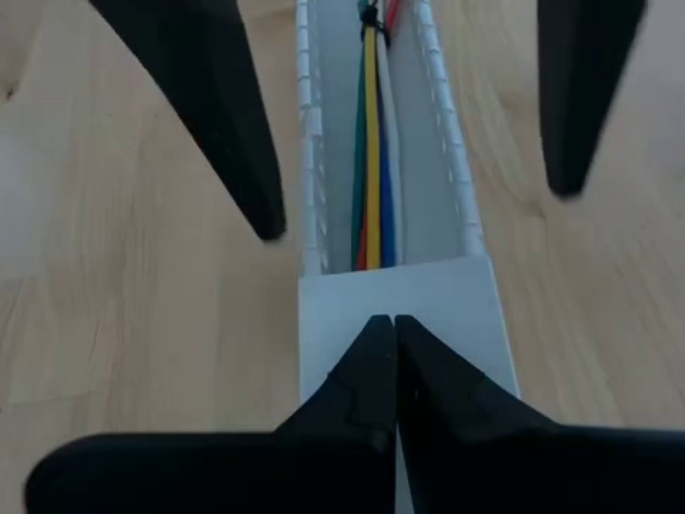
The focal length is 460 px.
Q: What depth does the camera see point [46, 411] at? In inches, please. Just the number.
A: 6.7
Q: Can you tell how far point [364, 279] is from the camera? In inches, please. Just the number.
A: 4.3
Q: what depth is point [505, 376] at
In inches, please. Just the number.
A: 3.8
